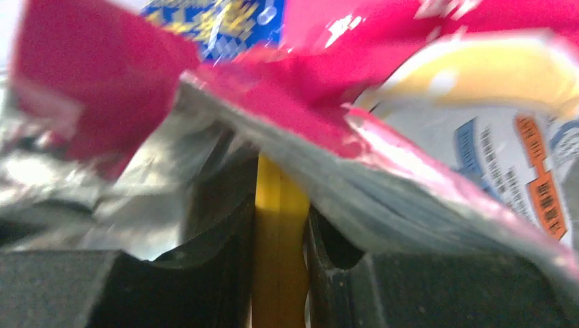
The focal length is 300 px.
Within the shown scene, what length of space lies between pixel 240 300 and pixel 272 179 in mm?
50

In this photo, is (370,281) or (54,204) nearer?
(370,281)

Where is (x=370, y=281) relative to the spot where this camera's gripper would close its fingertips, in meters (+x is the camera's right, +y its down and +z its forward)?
(0.015, -0.005, -0.115)

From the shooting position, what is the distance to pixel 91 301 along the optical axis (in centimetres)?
3.0

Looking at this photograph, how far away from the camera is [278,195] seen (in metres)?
0.12

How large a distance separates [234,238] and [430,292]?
65 millimetres

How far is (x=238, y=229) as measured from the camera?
94 millimetres

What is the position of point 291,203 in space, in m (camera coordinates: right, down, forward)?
(-0.001, 0.017, 0.121)

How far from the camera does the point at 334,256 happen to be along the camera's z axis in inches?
2.89

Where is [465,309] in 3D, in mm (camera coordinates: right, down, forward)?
(17, 15, 29)

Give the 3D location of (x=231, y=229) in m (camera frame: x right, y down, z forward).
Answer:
(-0.020, 0.021, 0.093)

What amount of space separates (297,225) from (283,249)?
11mm

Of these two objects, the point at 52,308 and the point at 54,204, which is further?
the point at 54,204

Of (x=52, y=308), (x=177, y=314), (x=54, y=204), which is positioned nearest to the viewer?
(x=52, y=308)

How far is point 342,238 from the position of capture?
3.51 inches

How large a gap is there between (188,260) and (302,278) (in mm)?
52

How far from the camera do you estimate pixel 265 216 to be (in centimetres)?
11.9

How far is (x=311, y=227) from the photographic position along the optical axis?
0.10 meters

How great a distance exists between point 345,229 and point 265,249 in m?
0.03

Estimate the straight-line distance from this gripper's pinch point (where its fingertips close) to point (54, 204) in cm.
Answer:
9.2

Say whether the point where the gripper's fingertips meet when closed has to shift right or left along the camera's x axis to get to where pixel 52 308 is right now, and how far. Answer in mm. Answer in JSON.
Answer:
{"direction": "left", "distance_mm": 19}

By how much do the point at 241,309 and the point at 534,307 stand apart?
80 mm

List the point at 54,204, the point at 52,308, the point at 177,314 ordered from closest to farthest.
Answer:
the point at 52,308 < the point at 177,314 < the point at 54,204

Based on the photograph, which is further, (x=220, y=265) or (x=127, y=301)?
(x=220, y=265)

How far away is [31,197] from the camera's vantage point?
0.10 m

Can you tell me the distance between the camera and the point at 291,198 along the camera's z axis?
12.2 centimetres
